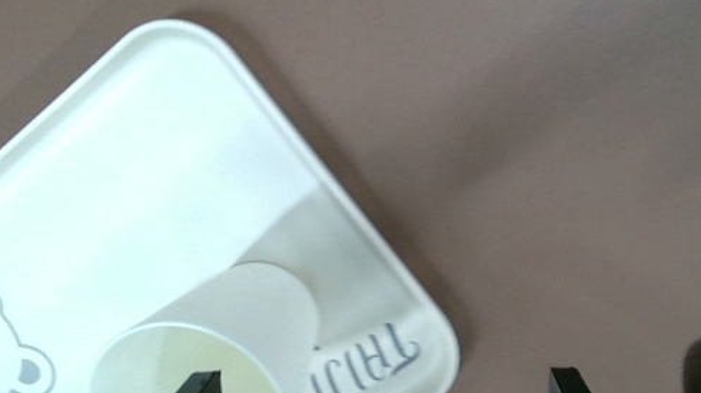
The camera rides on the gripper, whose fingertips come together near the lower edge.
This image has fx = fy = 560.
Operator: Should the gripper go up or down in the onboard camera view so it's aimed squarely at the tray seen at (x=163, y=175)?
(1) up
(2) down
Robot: 1
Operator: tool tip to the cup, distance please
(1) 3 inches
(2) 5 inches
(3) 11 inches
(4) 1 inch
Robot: 1
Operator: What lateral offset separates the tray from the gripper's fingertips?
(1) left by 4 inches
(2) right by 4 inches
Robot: 1
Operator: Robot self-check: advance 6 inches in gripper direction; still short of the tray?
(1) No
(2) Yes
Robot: 1
